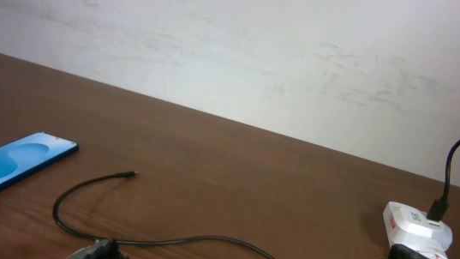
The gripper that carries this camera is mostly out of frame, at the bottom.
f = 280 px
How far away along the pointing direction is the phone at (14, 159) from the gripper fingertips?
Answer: 9.9 inches
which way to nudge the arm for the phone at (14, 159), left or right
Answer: Left
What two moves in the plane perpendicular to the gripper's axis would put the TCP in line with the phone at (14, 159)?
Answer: Left 12.6 inches, down 3.4 inches
